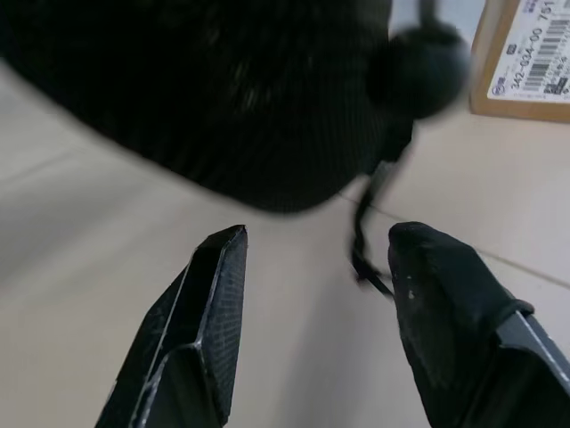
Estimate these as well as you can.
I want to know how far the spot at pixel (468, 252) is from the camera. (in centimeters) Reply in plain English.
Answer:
Looking through the camera, the spot at pixel (468, 252) is about 7.2 cm away.
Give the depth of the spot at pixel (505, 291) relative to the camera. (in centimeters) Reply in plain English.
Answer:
The spot at pixel (505, 291) sits 6.4 cm from the camera.
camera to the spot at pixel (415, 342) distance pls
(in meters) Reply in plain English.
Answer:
The estimated depth of the spot at pixel (415, 342) from the camera is 0.075 m.
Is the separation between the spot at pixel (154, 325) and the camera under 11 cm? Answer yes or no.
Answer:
yes
